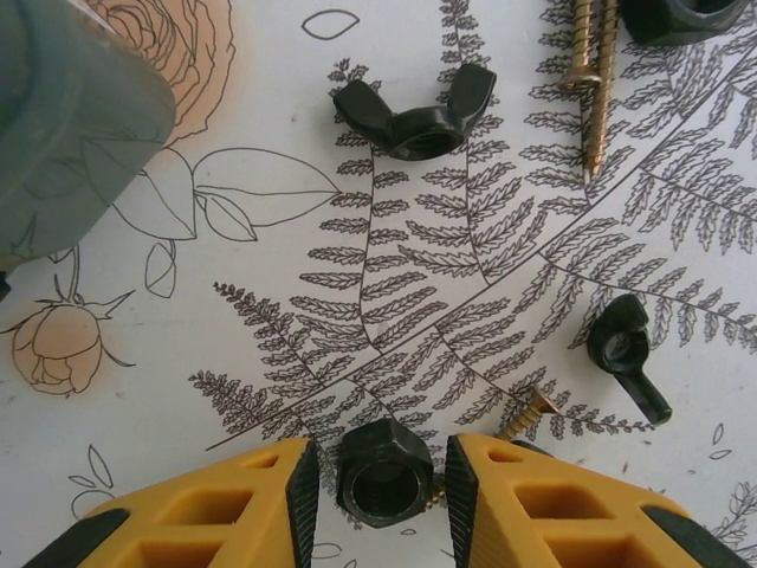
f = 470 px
Input: Rotate this picture by 180°. Which side is the black hex nut at column 387, row 466 on relative to the brass screw at column 582, row 76, right or left?
[A] left
[B] right
Output: B
Input: If you stood in front of the camera facing into its lens, which hand would be on the side of the brass screw at column 582, row 76: left or right?
[A] right
[B] left
Output: B
Input: Measuring distance in pixels from the image's bottom edge, which of the brass screw at column 582, row 76 or the black hex nut at column 387, row 466 is farther?
[A] the black hex nut
[B] the brass screw
Output: B
